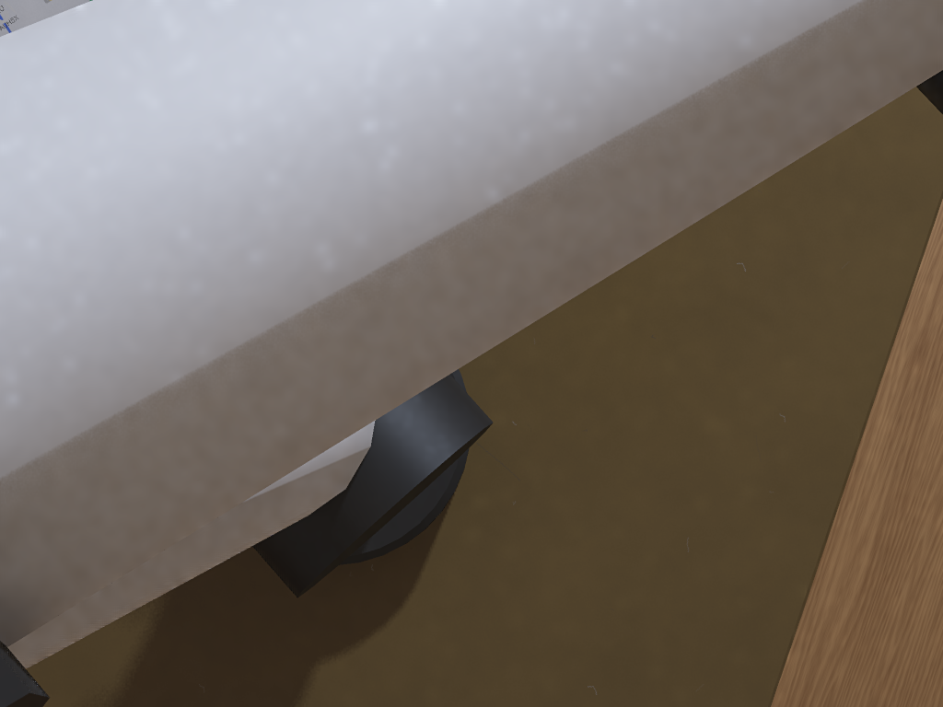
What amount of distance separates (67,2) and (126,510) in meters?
0.571

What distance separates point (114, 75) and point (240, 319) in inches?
1.58

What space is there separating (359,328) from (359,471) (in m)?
0.344

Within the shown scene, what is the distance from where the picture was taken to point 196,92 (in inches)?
8.35

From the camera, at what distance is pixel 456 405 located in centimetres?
59.4

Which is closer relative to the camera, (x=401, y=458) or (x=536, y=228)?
(x=536, y=228)

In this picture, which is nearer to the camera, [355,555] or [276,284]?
[276,284]

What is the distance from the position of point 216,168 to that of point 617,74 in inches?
2.91

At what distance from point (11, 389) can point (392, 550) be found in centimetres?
56.9

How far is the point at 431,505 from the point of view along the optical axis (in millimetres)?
752

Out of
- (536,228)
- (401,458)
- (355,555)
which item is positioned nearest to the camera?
(536,228)

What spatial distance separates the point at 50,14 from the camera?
724 mm

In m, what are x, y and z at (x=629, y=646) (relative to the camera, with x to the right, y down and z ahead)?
(0.084, 0.155, 0.779)

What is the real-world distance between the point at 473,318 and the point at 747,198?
58.9cm

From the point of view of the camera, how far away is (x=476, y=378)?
794mm

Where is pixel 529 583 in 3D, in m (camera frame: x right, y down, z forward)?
(0.031, 0.122, 0.782)

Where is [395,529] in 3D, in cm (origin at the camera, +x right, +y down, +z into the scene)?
(-3.9, 9.0, 75.0)

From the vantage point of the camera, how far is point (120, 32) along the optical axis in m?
0.219

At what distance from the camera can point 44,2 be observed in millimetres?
724

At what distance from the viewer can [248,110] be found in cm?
21.4

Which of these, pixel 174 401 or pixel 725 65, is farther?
pixel 725 65

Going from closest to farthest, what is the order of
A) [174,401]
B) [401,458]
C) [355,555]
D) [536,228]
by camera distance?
1. [174,401]
2. [536,228]
3. [401,458]
4. [355,555]

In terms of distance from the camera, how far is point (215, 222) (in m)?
0.207
